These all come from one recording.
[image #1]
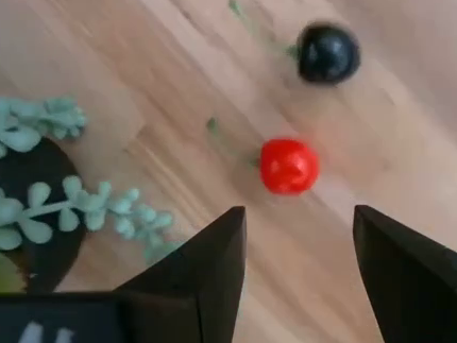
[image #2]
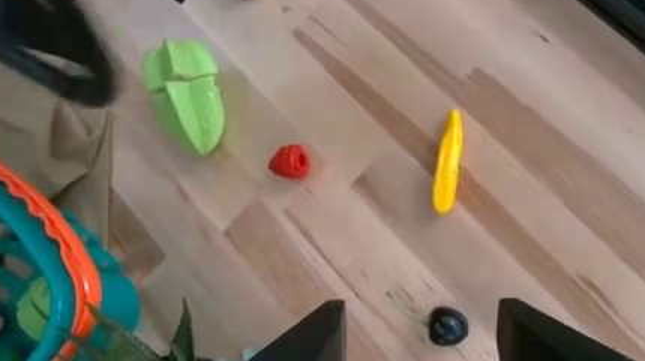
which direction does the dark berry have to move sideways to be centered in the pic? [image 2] left
